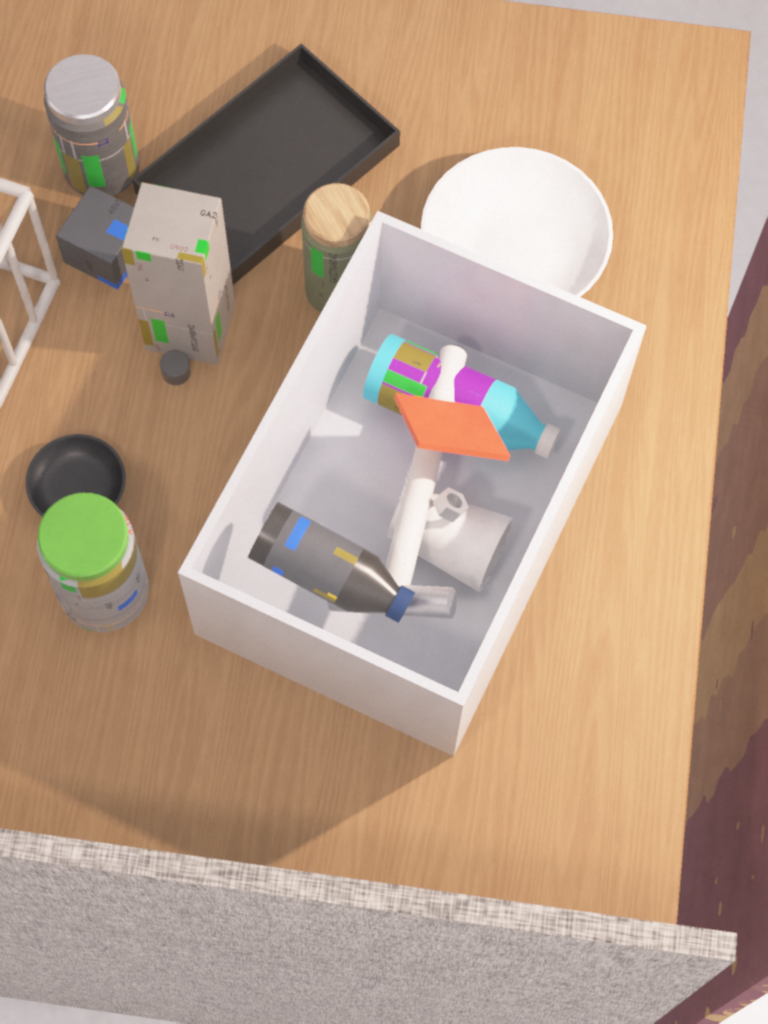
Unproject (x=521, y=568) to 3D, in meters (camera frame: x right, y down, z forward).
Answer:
(0.114, 0.047, 1.579)

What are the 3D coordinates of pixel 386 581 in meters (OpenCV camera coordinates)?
(0.002, 0.058, 1.601)

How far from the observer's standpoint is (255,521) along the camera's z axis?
68.16 inches

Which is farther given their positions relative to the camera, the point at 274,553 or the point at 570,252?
the point at 570,252

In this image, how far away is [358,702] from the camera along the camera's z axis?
1.680 m

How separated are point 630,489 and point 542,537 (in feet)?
0.745

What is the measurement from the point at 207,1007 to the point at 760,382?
3.165 ft

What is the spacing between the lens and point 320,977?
1.809 meters

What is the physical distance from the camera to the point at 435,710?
5.207ft

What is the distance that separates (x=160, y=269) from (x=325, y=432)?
0.781 ft

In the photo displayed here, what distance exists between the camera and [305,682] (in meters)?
1.703

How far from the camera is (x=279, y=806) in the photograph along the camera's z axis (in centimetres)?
167.7

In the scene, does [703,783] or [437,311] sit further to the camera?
[703,783]

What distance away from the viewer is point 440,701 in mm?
1556

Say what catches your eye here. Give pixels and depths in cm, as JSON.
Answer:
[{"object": "cylinder", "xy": [175, 367], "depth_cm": 180.5}, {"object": "nut", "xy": [450, 505], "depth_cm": 168.2}]

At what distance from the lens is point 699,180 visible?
6.267 feet

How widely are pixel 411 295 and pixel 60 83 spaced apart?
0.381 meters
